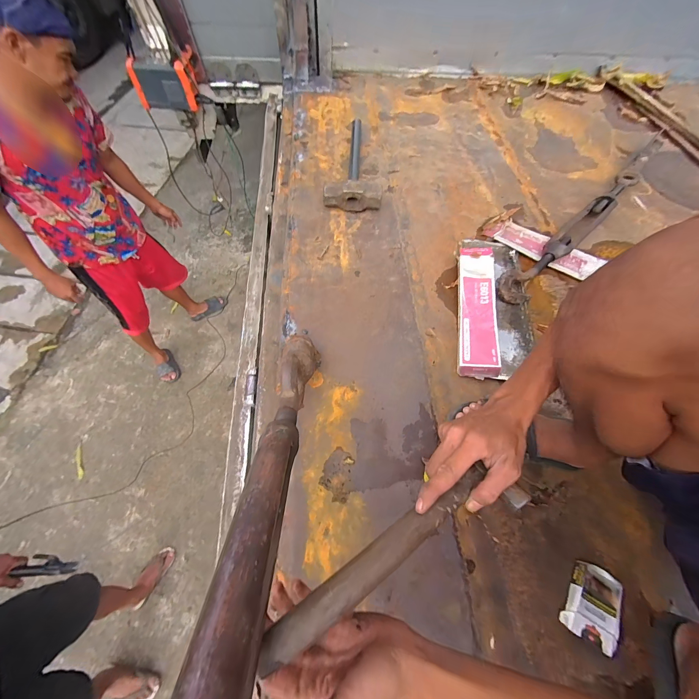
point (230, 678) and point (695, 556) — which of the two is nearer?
point (230, 678)

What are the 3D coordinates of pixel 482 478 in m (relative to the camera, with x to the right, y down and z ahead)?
(0.143, 0.138, 0.319)

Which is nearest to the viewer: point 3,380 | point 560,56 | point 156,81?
point 560,56

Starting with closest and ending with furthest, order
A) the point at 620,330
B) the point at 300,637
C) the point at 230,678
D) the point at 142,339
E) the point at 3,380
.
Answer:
the point at 230,678, the point at 620,330, the point at 300,637, the point at 142,339, the point at 3,380

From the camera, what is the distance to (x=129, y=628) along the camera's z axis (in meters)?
1.191

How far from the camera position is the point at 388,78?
44.48 inches

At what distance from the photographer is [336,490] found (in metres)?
0.512

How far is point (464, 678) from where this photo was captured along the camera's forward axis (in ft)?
0.817

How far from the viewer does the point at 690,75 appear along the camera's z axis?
1099 mm

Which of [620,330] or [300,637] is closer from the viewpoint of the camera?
[620,330]

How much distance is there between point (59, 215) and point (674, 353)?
149.9 centimetres

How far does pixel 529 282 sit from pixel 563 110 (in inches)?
32.32

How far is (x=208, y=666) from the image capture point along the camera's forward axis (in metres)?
0.148

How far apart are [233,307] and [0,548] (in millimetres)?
1604

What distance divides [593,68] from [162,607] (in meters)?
2.717

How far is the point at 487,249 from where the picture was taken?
710mm

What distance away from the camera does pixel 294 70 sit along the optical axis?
1.084m

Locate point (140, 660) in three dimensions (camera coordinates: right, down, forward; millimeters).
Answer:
(-808, 1204, 1152)

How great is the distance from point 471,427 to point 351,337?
37.6 cm

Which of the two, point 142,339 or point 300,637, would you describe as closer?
point 300,637

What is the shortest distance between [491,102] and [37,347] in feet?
9.261

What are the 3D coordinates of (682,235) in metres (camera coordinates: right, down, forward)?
(0.178, -0.061, 0.159)

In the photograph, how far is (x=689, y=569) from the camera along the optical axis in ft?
1.097
